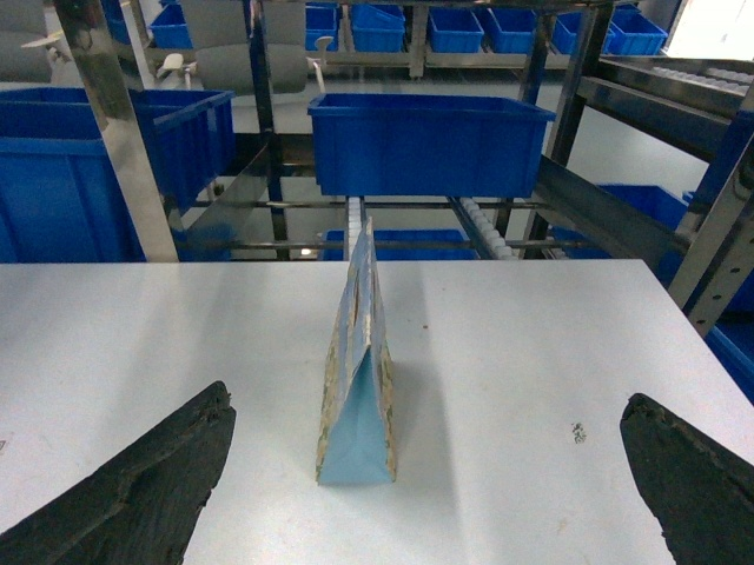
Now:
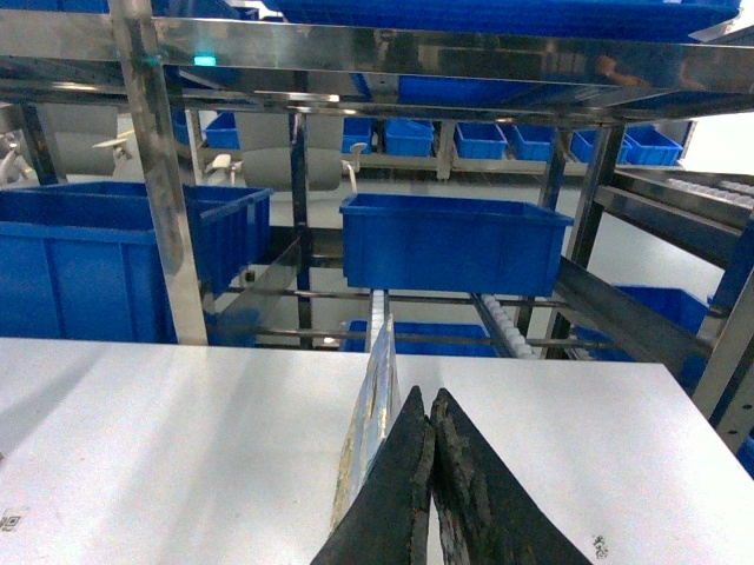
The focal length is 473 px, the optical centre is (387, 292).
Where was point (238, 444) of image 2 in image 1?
[220, 358]
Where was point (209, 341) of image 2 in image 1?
[179, 258]
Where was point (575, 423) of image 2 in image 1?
[555, 320]
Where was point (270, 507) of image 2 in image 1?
[258, 417]
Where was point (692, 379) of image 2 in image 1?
[668, 273]
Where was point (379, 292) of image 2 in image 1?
[355, 199]
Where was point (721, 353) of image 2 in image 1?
[698, 248]
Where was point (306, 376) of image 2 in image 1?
[285, 287]
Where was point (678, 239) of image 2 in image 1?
[661, 131]
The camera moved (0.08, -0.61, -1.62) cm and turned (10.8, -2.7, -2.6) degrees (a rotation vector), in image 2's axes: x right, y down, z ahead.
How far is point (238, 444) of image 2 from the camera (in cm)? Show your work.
Same point in image 1: (220, 358)
Lens distortion: small
Without the rotation = (220, 358) rotated by (-10.8, 2.7, 2.6) degrees = (233, 443)
Shift in x = 233 − 238 = -5 px, too small to triangulate
Estimated depth ≈ 43.6 cm
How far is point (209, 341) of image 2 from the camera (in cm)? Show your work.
Same point in image 1: (179, 258)
Lens distortion: small
Without the rotation = (179, 258) rotated by (-10.8, 2.7, 2.6) degrees = (204, 338)
Shift in x = 204 − 209 = -5 px, too small to triangulate
Estimated depth ≈ 56.2 cm
